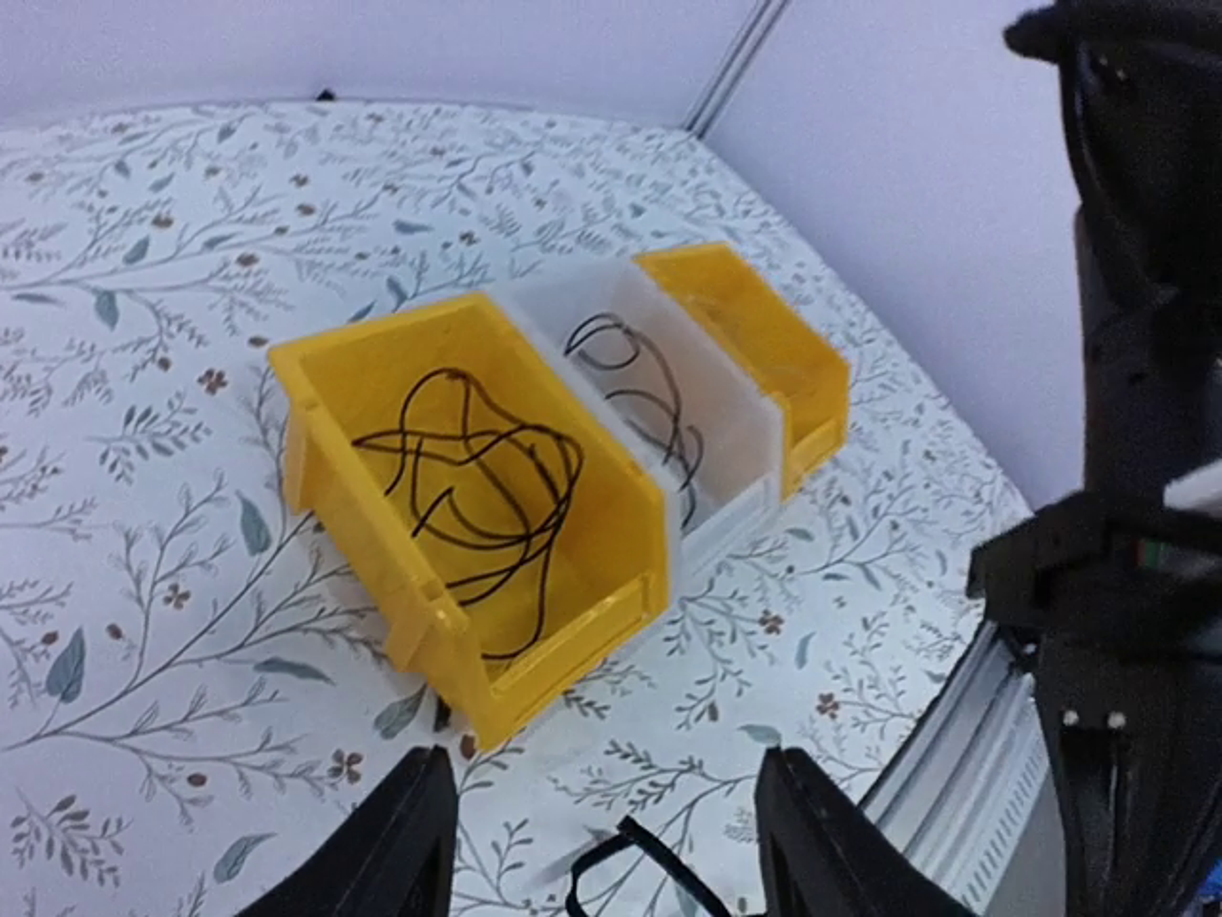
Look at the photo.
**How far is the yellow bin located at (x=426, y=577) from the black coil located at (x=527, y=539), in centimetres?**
roughly 10.9 centimetres

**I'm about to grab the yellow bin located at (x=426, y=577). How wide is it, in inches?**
roughly 5.0 inches

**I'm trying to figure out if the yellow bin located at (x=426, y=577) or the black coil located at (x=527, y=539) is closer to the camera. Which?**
the yellow bin

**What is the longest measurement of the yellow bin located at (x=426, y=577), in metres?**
roughly 0.184 metres

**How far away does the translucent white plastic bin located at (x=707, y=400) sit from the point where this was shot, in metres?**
roughly 0.385 metres

